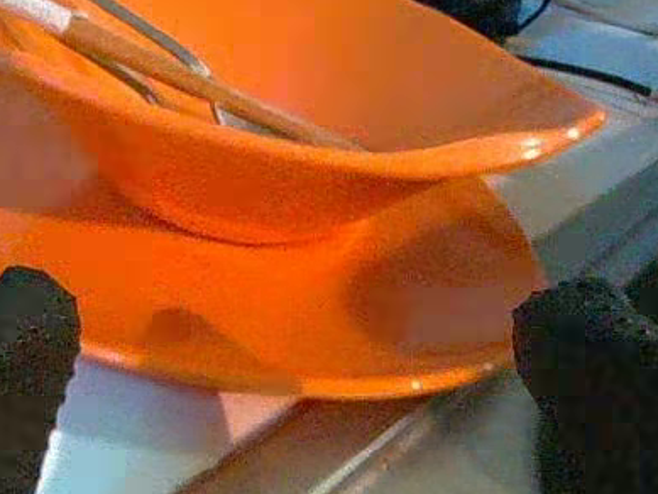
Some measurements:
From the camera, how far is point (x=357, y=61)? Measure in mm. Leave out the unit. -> 269
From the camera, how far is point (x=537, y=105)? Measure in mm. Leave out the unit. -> 212
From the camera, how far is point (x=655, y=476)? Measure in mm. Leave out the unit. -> 76
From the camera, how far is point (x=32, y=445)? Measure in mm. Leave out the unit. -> 79
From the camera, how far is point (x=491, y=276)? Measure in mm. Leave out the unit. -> 214
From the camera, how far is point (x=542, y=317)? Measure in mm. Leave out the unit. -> 99
